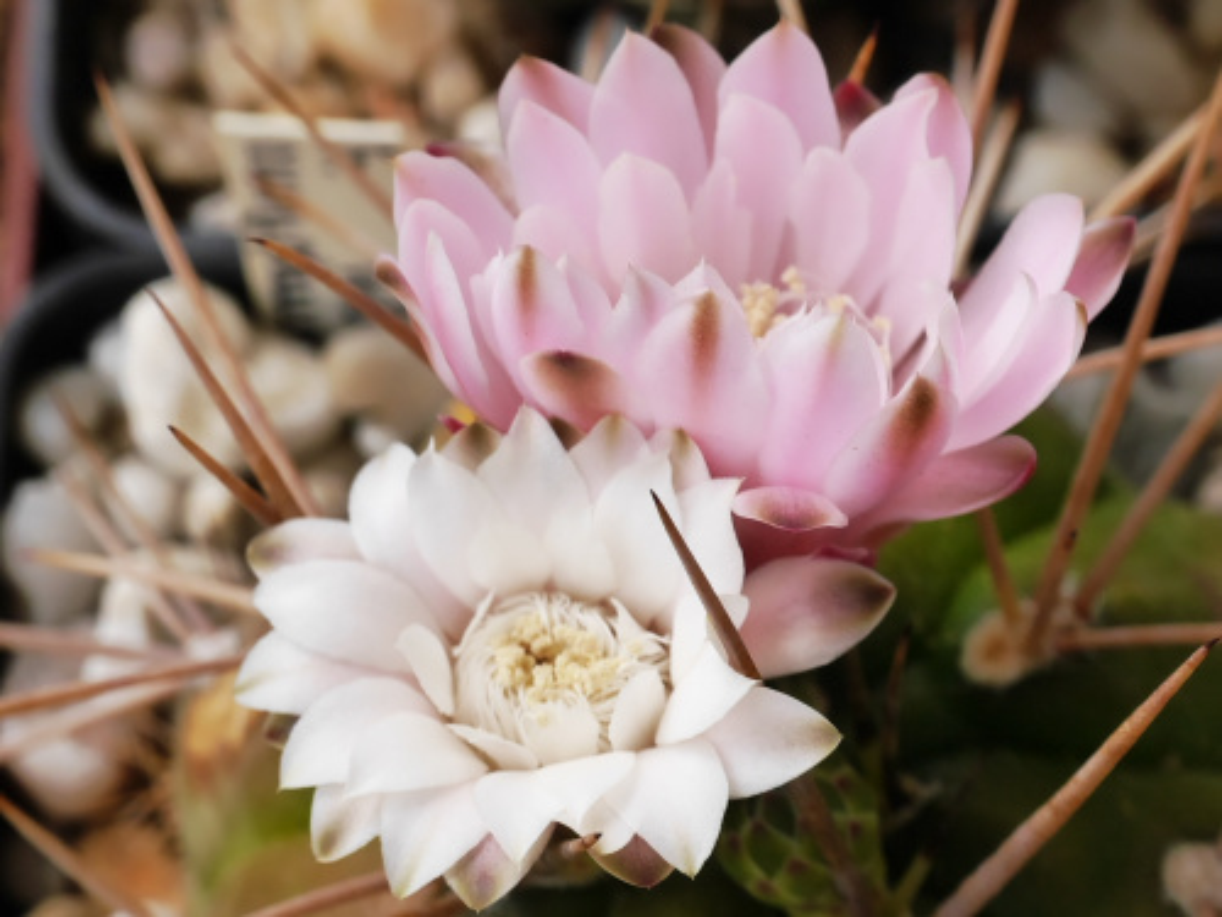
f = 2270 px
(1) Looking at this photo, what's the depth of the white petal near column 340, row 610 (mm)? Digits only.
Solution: 143
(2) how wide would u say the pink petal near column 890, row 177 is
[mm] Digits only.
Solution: 8
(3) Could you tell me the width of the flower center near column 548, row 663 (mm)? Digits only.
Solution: 14
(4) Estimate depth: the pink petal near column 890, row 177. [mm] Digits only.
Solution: 154
